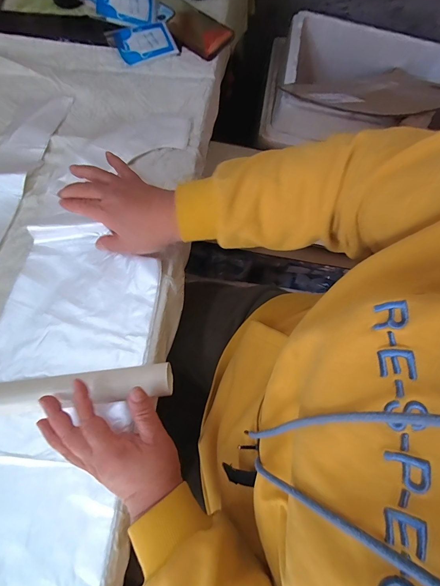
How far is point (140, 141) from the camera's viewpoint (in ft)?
1.516

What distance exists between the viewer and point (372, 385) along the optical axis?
0.658ft

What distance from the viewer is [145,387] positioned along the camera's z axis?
34.6 cm

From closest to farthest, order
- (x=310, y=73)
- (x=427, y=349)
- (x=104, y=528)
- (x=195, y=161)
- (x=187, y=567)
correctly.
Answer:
(x=427, y=349)
(x=187, y=567)
(x=104, y=528)
(x=195, y=161)
(x=310, y=73)

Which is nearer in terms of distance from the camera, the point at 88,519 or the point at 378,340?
the point at 378,340

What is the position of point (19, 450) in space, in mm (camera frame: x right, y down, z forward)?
(-240, 188, 350)

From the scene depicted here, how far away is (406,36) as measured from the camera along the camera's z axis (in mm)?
725

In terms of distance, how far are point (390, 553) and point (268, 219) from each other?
28.6 cm

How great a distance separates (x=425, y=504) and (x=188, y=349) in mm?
394

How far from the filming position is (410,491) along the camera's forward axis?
0.555 feet

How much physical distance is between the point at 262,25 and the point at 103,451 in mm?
1003

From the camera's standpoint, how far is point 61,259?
1.362 ft

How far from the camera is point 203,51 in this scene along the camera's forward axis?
0.509 metres

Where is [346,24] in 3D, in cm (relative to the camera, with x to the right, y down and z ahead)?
(29.9, -64.0, 73.1)

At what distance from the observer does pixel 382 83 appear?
72.9 centimetres

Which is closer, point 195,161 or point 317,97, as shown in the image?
point 195,161

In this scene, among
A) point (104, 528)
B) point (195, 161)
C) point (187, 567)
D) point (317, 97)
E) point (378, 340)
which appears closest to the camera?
point (378, 340)

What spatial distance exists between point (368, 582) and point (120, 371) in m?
0.289

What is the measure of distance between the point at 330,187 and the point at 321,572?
308 mm

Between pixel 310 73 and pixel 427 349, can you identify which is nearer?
pixel 427 349

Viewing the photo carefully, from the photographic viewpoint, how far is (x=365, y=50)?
0.764 meters

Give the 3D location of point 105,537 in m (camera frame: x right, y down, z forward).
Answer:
(-0.129, 0.277, 0.331)

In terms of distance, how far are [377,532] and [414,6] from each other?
3.452 ft
